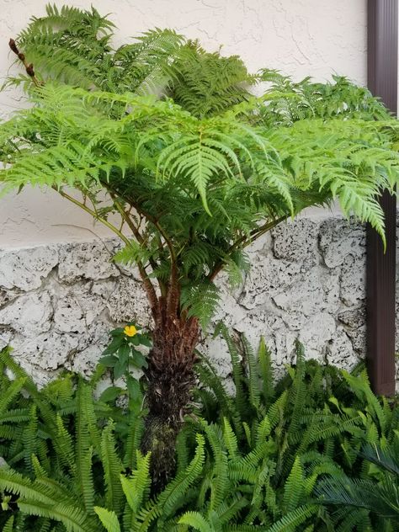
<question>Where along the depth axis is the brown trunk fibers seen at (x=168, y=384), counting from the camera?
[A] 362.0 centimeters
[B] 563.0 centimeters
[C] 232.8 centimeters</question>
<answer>C</answer>
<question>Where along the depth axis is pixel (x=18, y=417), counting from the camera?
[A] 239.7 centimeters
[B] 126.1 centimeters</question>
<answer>A</answer>
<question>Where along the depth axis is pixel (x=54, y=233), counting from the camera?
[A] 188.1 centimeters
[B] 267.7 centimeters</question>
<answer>B</answer>
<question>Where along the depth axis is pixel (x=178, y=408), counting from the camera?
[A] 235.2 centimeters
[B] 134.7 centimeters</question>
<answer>A</answer>
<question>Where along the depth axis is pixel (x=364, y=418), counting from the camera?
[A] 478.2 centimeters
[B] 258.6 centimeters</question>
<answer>B</answer>
